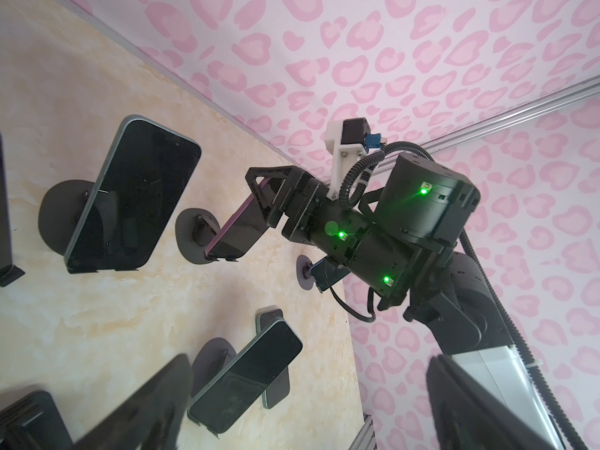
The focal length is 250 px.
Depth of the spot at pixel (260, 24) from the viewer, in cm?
39.4 cm
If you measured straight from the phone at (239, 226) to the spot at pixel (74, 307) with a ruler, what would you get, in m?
0.179 m
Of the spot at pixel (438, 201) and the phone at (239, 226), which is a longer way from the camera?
the phone at (239, 226)
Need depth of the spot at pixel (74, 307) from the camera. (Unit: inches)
10.0 in
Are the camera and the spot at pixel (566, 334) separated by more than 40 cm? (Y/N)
Y
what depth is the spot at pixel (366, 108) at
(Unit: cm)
60.5 cm
